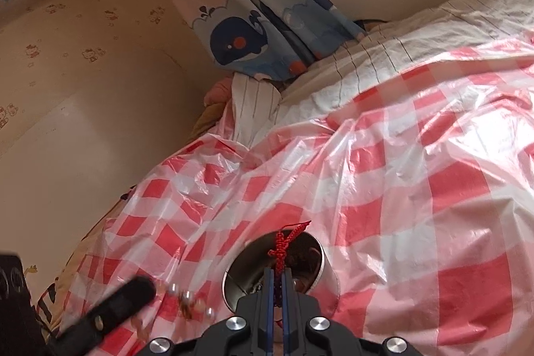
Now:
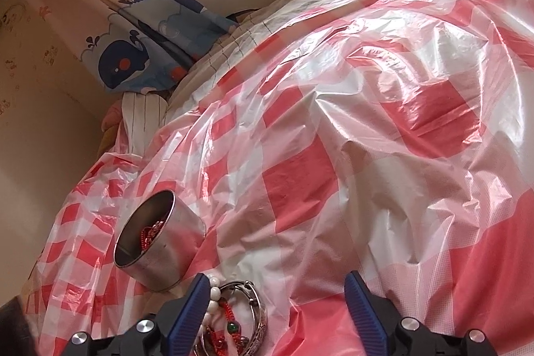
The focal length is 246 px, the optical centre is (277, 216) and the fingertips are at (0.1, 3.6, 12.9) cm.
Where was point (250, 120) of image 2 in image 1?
[410, 173]
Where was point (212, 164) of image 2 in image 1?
[353, 206]
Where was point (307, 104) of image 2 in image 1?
[499, 208]
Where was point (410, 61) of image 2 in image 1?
out of view
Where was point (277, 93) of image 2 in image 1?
[448, 158]
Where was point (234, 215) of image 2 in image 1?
[393, 303]
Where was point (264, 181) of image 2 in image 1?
[438, 282]
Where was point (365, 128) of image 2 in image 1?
out of view
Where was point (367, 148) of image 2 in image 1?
out of view
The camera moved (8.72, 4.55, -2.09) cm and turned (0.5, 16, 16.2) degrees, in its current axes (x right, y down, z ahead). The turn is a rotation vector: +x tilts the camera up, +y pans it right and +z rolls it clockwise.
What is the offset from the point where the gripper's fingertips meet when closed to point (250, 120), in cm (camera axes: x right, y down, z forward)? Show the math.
In image 1: (410, 173)
Lens distortion: too large to triangulate
Depth ≈ 27.9 cm
Right of the camera ≈ -3.3 cm
Down from the camera ≈ -11.7 cm
From the fingertips = (right, down, depth) - fingertips = (-3.3, -11.7, 27.9) - (0.1, 3.6, 12.9) = (-3.4, -15.3, 15.0) cm
Between the fingers? no
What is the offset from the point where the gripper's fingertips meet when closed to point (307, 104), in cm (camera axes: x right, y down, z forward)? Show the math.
In image 1: (499, 208)
Lens distortion: too large to triangulate
Depth ≈ 18.0 cm
Right of the camera ≈ 2.3 cm
Down from the camera ≈ -8.9 cm
From the fingertips = (right, down, depth) - fingertips = (2.3, -8.9, 18.0) - (0.1, 3.6, 12.9) = (2.2, -12.5, 5.1) cm
Between the fingers? no
